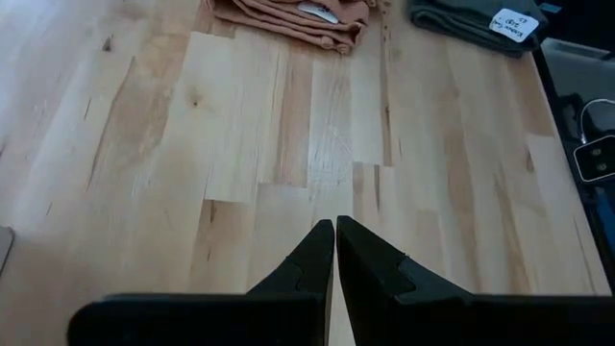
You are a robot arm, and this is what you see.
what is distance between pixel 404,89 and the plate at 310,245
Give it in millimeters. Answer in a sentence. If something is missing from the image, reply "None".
None

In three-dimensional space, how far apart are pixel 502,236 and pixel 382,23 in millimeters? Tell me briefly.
286mm or so.

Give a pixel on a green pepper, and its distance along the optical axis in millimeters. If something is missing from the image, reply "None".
None

